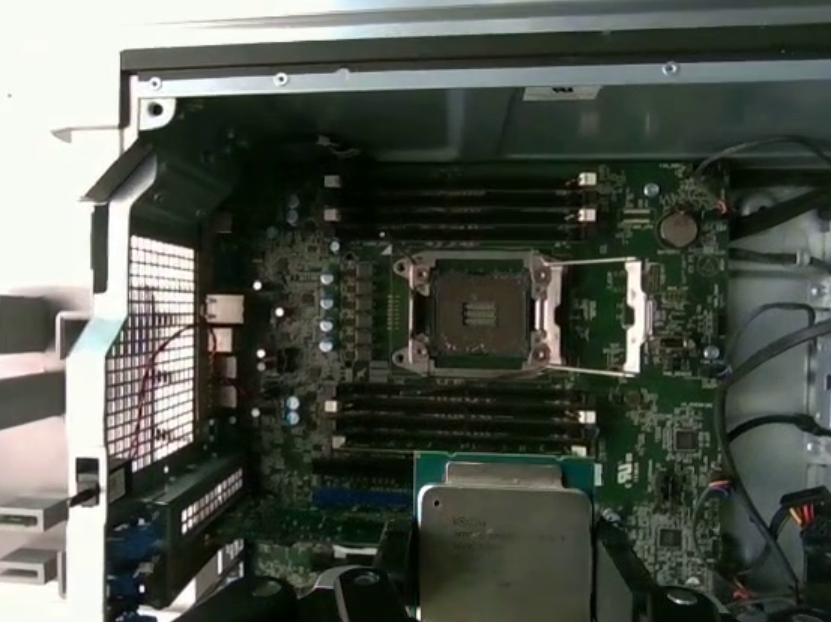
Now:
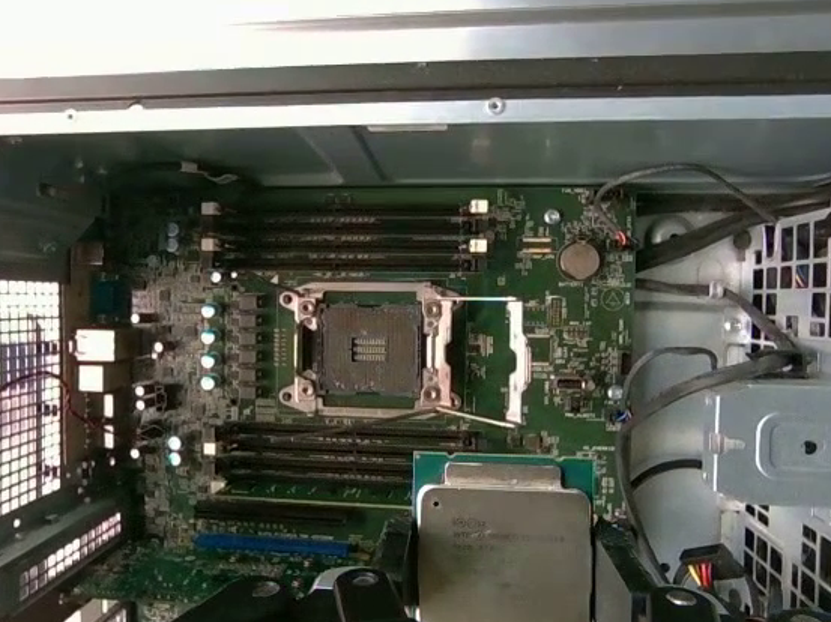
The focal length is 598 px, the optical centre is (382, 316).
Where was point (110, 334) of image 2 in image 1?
[239, 298]
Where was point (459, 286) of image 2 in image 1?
[563, 254]
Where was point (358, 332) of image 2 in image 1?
[468, 298]
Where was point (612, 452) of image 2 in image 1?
[709, 408]
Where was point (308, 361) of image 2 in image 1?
[421, 325]
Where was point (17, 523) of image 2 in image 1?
[166, 470]
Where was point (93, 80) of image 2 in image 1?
[304, 46]
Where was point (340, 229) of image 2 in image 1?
[452, 201]
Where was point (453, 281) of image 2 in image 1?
[558, 250]
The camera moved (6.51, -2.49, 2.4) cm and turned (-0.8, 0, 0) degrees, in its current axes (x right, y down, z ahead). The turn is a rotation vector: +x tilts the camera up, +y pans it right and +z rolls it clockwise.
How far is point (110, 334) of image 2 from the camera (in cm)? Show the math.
Match in image 1: (239, 298)
Lens distortion: small
With the camera's turn undone = (239, 298) rotated by (0.8, 0, 0) degrees = (239, 290)
Shift in x = 239 - 110 = 129 px
Pixels from centre = 239 - 382 = -143 px
Depth = (focal length * move right - pixels from centre * move ahead) / shift = (598 * 6.51 - (-143) * 2.4) / 129 = (3892.98 - (-343.2)) / 129 = 4236.18 / 129 = 32.8 cm
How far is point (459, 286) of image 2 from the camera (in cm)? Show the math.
Match in image 1: (563, 254)
Lens distortion: small
With the camera's turn undone = (563, 254) rotated by (0.8, 0, 0) degrees = (563, 246)
Shift in x = 563 - 459 = 104 px
Pixels from centre = 563 - 382 = 181 px
Depth = (focal length * move right - pixels from centre * move ahead) / shift = (598 * 6.51 - 181 * 2.4) / 104 = (3892.98 - 434.4) / 104 = 3458.58 / 104 = 33.3 cm
